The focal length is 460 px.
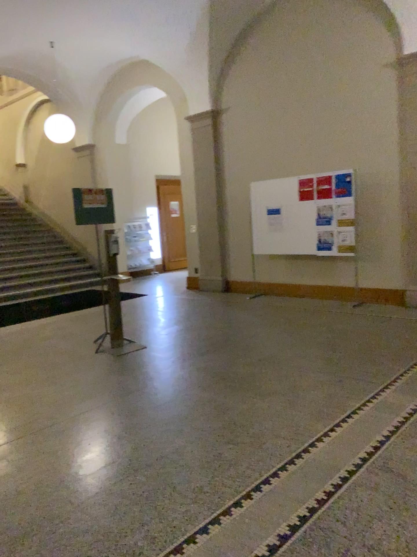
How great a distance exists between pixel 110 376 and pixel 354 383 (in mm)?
2123

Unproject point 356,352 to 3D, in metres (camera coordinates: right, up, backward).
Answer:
(1.41, -0.76, -4.39)

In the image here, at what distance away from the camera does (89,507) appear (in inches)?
90.7

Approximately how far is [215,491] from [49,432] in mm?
1370

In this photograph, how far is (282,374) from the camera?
4012mm

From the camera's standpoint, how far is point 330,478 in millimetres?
2406

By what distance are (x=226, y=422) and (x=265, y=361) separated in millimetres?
1322

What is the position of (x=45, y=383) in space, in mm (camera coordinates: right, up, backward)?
(-1459, -994, -4176)

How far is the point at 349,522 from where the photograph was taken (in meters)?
2.07

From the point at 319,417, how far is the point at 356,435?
1.15 feet

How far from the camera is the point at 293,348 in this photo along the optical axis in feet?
15.5

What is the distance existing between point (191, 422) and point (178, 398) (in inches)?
18.2

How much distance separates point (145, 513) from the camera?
7.27 ft

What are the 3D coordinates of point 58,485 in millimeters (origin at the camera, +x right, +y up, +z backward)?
(-808, -1153, -2516)

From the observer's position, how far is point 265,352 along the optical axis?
4656 millimetres

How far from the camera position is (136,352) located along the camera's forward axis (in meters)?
4.92

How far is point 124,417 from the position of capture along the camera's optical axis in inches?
131
